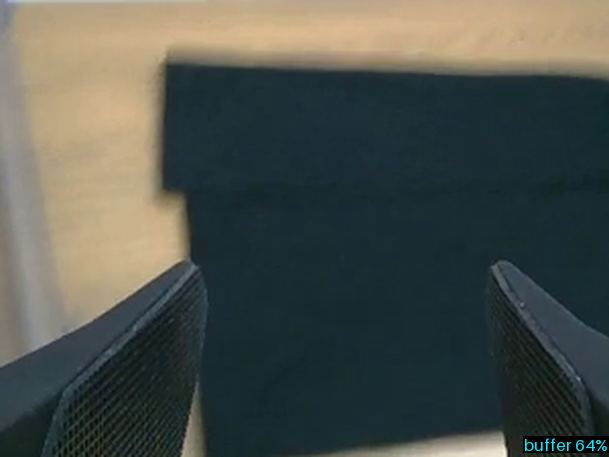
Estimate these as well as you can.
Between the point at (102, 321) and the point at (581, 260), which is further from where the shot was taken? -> The point at (581, 260).
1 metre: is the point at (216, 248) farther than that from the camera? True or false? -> False.
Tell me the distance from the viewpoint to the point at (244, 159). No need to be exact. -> 0.51 metres.
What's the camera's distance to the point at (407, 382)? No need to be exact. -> 0.46 metres.
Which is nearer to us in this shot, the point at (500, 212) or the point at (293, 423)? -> The point at (293, 423).
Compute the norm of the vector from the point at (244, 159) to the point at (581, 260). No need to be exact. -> 0.23 metres.
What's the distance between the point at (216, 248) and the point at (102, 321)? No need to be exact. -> 0.36 metres.
